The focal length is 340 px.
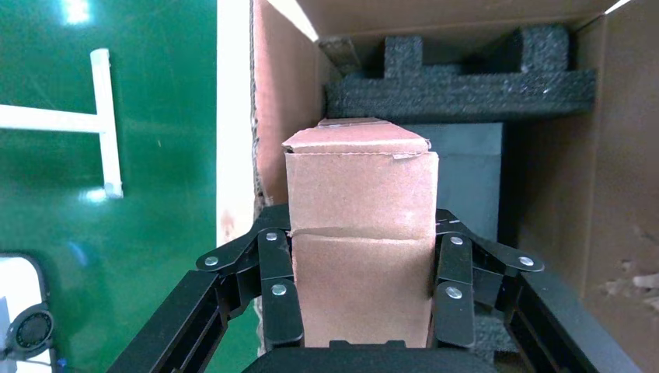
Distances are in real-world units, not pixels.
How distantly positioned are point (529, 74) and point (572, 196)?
132 millimetres

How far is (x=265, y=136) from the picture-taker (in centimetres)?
24.1

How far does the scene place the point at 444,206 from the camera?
1.444ft

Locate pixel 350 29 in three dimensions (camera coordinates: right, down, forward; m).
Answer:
(0.020, -0.160, 0.335)

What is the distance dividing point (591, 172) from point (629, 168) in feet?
0.138

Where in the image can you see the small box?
[361, 195]

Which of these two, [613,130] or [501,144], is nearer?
[613,130]

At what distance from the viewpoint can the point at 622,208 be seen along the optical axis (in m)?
0.277

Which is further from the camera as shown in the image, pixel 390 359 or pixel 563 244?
pixel 563 244

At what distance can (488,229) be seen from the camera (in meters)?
0.436

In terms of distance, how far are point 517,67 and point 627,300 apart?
0.223 metres

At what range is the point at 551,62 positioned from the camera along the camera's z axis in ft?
1.015

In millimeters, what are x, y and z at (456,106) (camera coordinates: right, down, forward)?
(124, -83, 332)

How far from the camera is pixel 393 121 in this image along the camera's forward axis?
0.380m

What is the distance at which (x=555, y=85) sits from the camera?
0.307 meters

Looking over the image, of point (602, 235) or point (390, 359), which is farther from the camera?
point (602, 235)

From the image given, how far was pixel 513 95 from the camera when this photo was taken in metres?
0.318

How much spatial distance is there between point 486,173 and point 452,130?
71mm
